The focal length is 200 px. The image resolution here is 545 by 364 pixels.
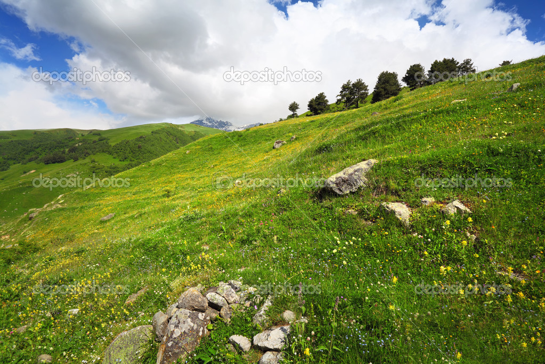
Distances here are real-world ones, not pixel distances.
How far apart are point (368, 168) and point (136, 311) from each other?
34.4 ft

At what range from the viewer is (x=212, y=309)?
5.17m

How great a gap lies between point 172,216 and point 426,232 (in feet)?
53.5

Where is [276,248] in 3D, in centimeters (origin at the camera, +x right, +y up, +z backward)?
(16, -247, -748)

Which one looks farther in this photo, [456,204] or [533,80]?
[533,80]

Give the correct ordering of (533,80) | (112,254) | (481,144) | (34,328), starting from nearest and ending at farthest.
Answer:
(34,328), (481,144), (112,254), (533,80)

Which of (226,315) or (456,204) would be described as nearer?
(226,315)

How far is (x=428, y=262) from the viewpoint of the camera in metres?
5.48

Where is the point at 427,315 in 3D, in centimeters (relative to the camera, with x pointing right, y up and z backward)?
(329, -282, -428)

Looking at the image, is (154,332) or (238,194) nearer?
(154,332)

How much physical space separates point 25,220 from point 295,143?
44.5 meters

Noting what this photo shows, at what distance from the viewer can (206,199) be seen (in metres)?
18.6

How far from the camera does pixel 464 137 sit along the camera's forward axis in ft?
33.0

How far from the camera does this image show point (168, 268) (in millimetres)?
8141

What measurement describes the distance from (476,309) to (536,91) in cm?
1644

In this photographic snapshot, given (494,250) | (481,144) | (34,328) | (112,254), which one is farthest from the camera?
(112,254)

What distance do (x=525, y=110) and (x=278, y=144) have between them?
28565mm

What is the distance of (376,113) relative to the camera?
84.0 ft

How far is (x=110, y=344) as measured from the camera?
5.03 m

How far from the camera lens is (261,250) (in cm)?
771

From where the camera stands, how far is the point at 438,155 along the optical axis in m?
8.70

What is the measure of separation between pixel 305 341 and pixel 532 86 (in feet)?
68.5

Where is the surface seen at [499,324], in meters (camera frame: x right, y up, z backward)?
(4.20, -2.62, -3.71)
